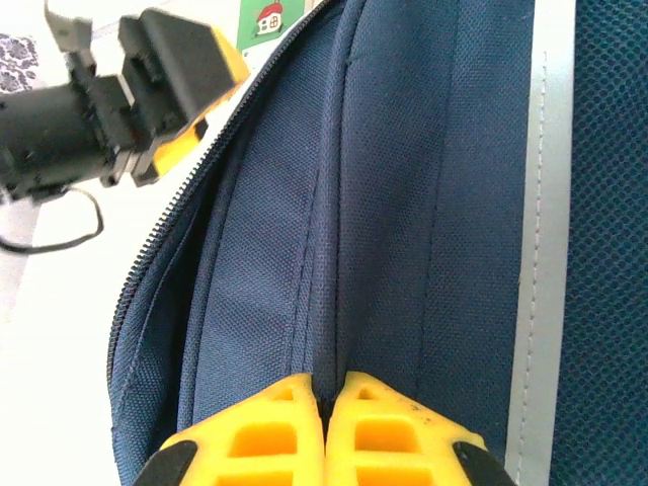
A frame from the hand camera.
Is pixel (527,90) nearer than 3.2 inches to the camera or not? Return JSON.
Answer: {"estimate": false}
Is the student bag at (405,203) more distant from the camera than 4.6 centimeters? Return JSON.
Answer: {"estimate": true}
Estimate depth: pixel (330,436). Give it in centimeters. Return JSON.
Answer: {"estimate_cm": 6.5}
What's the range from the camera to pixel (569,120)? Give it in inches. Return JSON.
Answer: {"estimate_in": 4.2}
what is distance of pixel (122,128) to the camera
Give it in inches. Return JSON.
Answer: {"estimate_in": 8.4}
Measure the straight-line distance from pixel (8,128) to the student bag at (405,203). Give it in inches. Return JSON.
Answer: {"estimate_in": 8.5}
